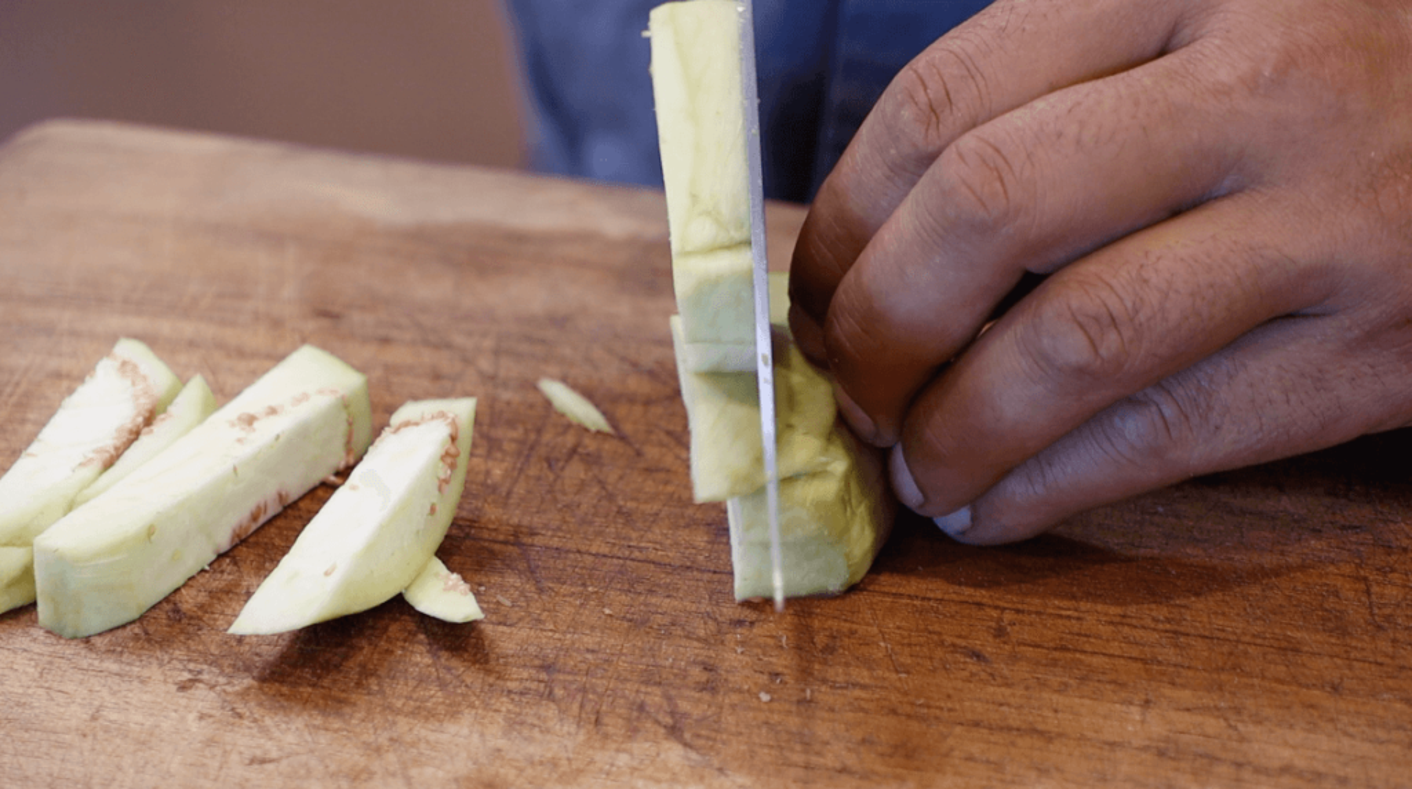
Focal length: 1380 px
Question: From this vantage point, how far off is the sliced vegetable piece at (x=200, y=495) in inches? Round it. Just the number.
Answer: 7

